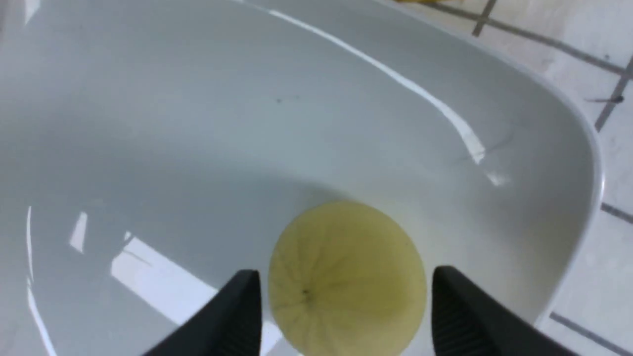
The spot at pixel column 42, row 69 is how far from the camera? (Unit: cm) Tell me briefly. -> That's 21.3cm.
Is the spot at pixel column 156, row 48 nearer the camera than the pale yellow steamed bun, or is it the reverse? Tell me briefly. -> The pale yellow steamed bun sits closer.
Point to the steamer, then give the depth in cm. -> No steamer in view, so I can't say.
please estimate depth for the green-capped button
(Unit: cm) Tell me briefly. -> I can't find the green-capped button in this picture.
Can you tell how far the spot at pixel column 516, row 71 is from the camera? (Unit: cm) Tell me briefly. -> The camera is 13.8cm from the spot at pixel column 516, row 71.
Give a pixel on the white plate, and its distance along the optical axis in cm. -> column 198, row 123, 19.5cm
